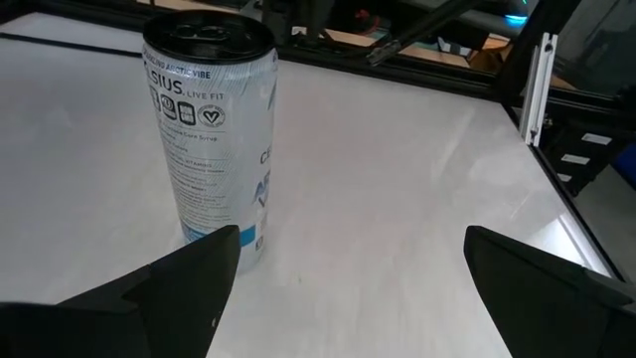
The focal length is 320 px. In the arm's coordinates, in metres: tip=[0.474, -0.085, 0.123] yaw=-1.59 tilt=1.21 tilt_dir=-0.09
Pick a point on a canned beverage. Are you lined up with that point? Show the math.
Canned beverage: at (211, 64)
Where the gripper would land if it went straight down: below the picture
Gap right in the picture ≈ -0.059 m
Gap up in the picture ≈ 0.051 m
Picture right, in the arm's axes = (cos(yaw), sin(yaw)) = (cos(-1.59), sin(-1.59)) = (-0.019, -1.000)
Picture up, in the arm's axes = (-sin(yaw), cos(yaw)) = (1.000, -0.019)
Move = gap right · picture right + gap up · picture up = -0.059 · (-0.019, -1.000) + 0.051 · (1.000, -0.019) = (0.052, 0.058) m
Goal = tip + move = (0.474, -0.085) + (0.052, 0.058) = (0.526, -0.027) m
Length of the move = √(0.052² + 0.058²) = 0.078 m
Lined up (within 0.02 m)? 0.078 ≥ 0.02, so no
